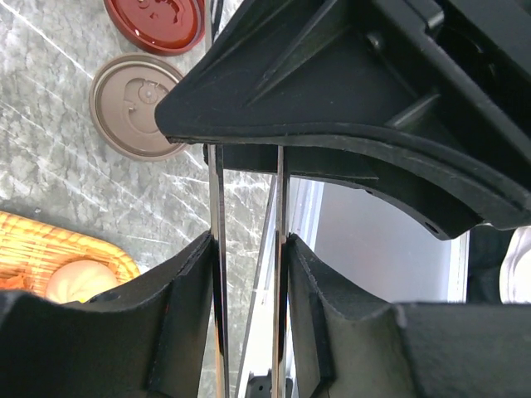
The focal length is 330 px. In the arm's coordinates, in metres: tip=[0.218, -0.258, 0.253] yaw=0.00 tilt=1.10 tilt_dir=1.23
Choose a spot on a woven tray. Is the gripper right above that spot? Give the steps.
Woven tray: pixel (36, 248)
Going straight down, the gripper lands at: (137, 238)
Error right in the image ~ -0.090 m
Error up in the image ~ -0.010 m
Image right, in the arm's axes = (cos(yaw), sin(yaw)) = (cos(0.00), sin(0.00)) = (1.000, 0.000)
Image up, in the arm's axes = (-sin(yaw), cos(yaw)) = (0.000, 1.000)
Move = error right * image right + error up * image up = -0.090 * (1.000, 0.000) + (-0.010) * (0.000, 1.000) = (-0.090, -0.010) m
New position = tip + move = (0.218, -0.258) + (-0.090, -0.010) = (0.128, -0.268) m
Length of the move = sqrt((-0.090)**2 + (-0.010)**2) = 0.091 m
Lined up (within 0.02 m)? 0.091 >= 0.02, so no
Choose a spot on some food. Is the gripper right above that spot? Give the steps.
Food: pixel (81, 279)
Going straight down, the gripper lands at: (137, 238)
Error right in the image ~ -0.054 m
Error up in the image ~ -0.037 m
Image right, in the arm's axes = (cos(yaw), sin(yaw)) = (cos(0.00), sin(0.00)) = (1.000, 0.000)
Image up, in the arm's axes = (-sin(yaw), cos(yaw)) = (0.000, 1.000)
Move = error right * image right + error up * image up = -0.054 * (1.000, 0.000) + (-0.037) * (0.000, 1.000) = (-0.054, -0.037) m
New position = tip + move = (0.218, -0.258) + (-0.054, -0.037) = (0.164, -0.295) m
Length of the move = sqrt((-0.054)**2 + (-0.037)**2) = 0.065 m
Lined up (within 0.02 m)? 0.065 >= 0.02, so no
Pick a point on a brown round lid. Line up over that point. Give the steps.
Brown round lid: pixel (133, 82)
Going straight down, the gripper lands at: (137, 238)
Error right in the image ~ -0.016 m
Error up in the image ~ 0.170 m
Image right, in the arm's axes = (cos(yaw), sin(yaw)) = (cos(0.00), sin(0.00)) = (1.000, 0.000)
Image up, in the arm's axes = (-sin(yaw), cos(yaw)) = (0.000, 1.000)
Move = error right * image right + error up * image up = -0.016 * (1.000, 0.000) + 0.170 * (0.000, 1.000) = (-0.016, 0.170) m
New position = tip + move = (0.218, -0.258) + (-0.016, 0.170) = (0.202, -0.088) m
Length of the move = sqrt((-0.016)**2 + 0.170**2) = 0.171 m
Already lined up (within 0.02 m)? 0.171 >= 0.02, so no
